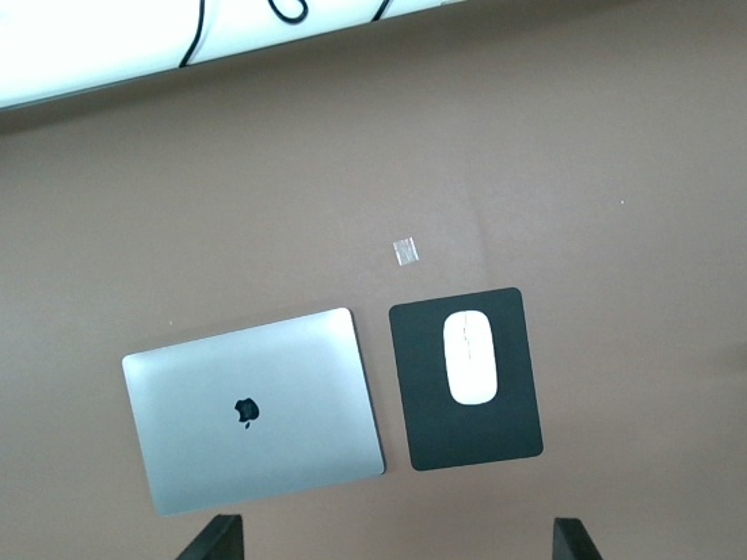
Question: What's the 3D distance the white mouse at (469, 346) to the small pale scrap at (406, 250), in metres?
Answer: 0.140m

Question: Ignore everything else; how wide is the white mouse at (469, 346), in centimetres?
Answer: 5.7cm

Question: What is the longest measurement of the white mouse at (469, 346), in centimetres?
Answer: 11.5cm

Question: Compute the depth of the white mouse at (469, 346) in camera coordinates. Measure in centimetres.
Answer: 63.8cm

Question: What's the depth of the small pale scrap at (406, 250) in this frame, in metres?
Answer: 0.641m

